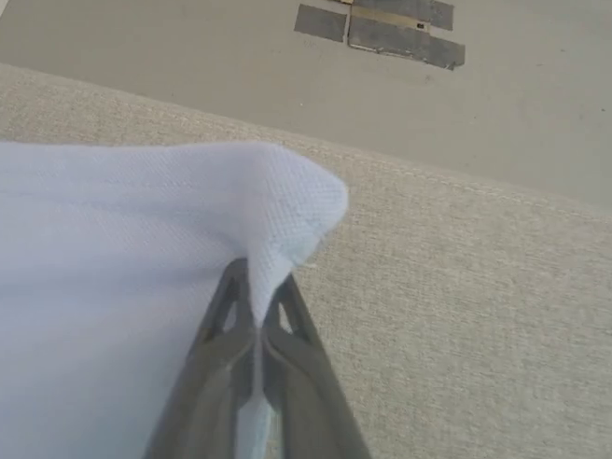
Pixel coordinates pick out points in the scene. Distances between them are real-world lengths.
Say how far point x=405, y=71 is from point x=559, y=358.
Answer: The 3D distance between point x=405, y=71 and point x=559, y=358 comes to 0.55 m.
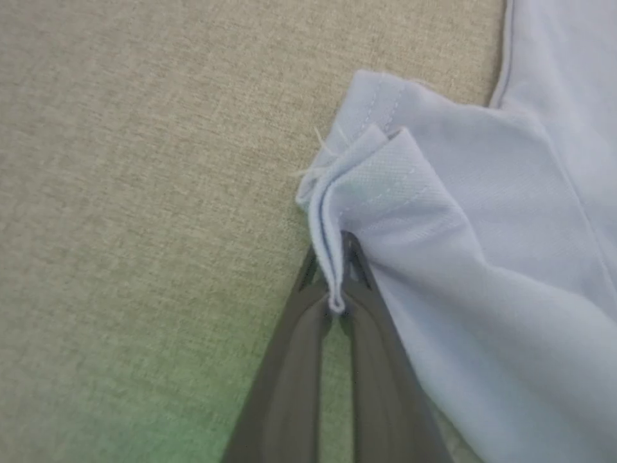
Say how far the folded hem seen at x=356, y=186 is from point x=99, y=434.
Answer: The 3D distance between the folded hem seen at x=356, y=186 and point x=99, y=434 comes to 0.11 m.
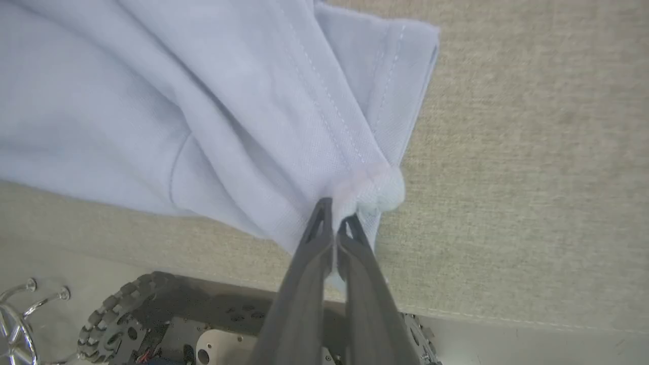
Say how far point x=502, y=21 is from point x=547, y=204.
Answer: The 3D distance between point x=502, y=21 and point x=547, y=204 comes to 0.07 m.
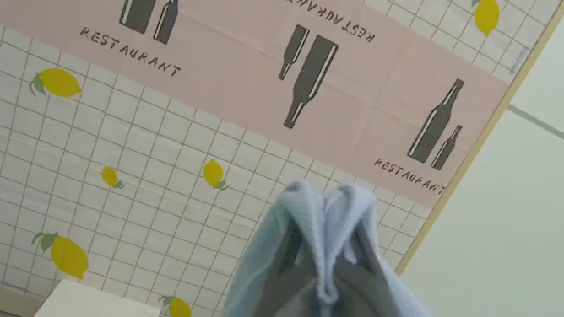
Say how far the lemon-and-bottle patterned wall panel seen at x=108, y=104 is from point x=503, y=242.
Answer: The 3D distance between the lemon-and-bottle patterned wall panel seen at x=108, y=104 and point x=503, y=242 comes to 1.09 m.
